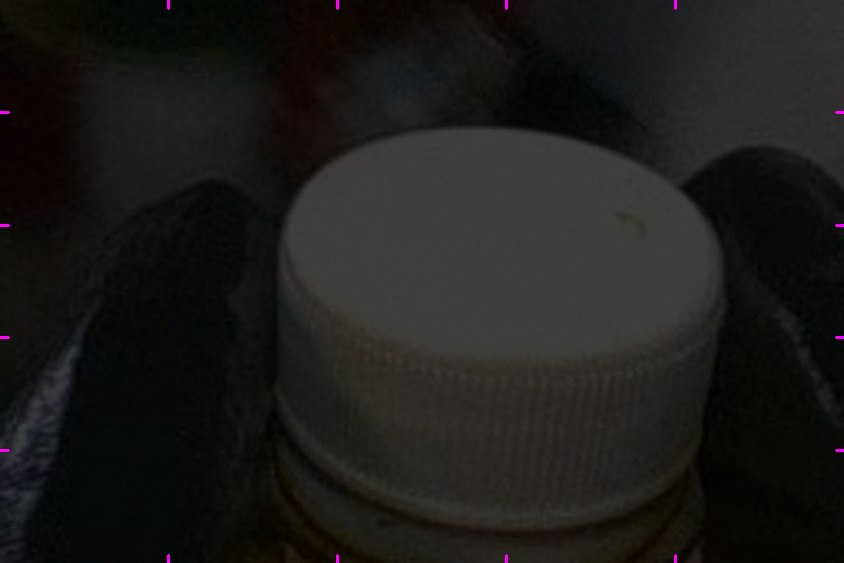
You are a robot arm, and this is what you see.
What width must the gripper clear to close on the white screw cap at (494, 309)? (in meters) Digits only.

0.025

